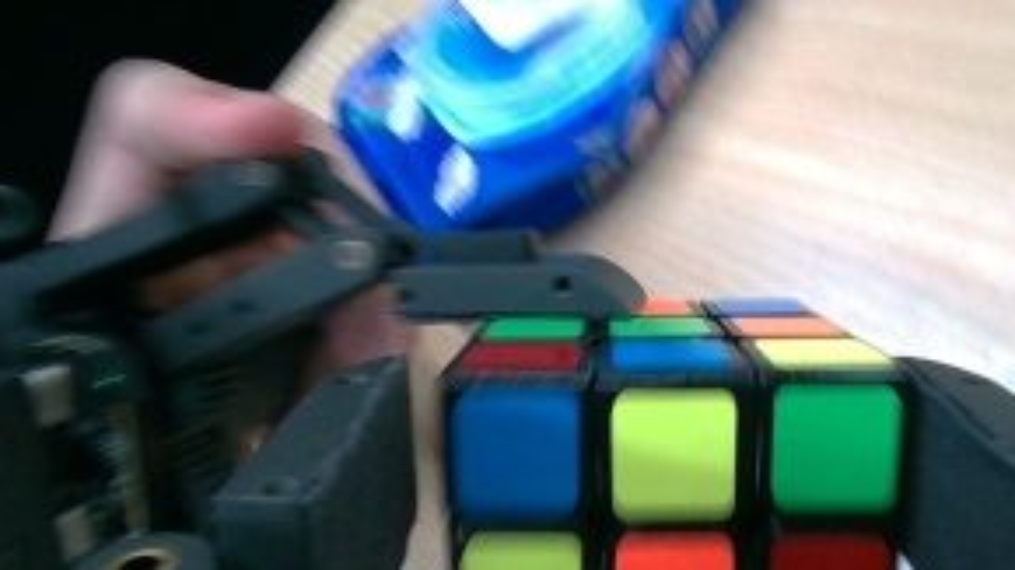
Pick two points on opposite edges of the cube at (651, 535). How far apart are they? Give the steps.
Real size ≈ 4.8 cm
Edges: (453, 535), (894, 535)
Size in the image = 894 - 453 = 441 px
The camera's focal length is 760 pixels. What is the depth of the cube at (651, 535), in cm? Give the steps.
Depth = focal length · real size / size in the image = 760 · 4.8 / 441 = 8.3 cm
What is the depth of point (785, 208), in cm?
25.3
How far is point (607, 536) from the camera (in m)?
0.082
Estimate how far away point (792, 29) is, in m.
0.286
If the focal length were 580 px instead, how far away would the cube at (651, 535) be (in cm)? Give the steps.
Depth = focal length · real size / size in the image = 580 · 4.8 / 441 = 6.3 cm
